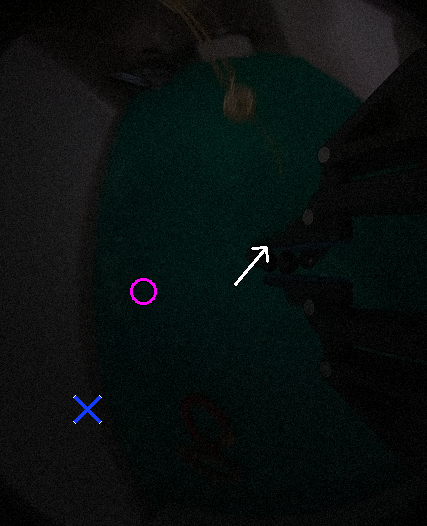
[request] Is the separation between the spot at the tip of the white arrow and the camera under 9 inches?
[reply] Yes.
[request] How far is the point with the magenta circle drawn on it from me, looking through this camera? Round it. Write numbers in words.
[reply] Nine inches.
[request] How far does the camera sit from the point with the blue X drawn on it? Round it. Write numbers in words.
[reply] Seven inches.
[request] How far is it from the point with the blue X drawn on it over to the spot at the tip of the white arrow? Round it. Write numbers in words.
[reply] Twelve inches.
